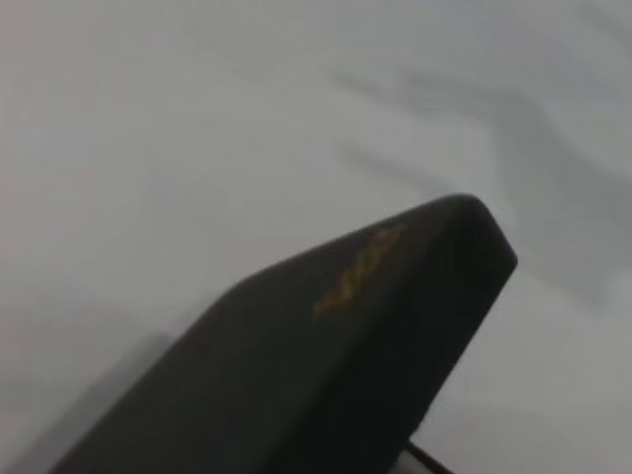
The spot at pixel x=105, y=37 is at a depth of thirty-two centimetres.
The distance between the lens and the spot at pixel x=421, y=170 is thirty-five centimetres.
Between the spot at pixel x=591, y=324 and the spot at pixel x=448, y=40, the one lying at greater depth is the spot at pixel x=448, y=40.
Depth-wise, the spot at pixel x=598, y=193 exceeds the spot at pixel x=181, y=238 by ten centimetres.
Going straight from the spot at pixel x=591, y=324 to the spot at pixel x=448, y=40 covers twelve centimetres.
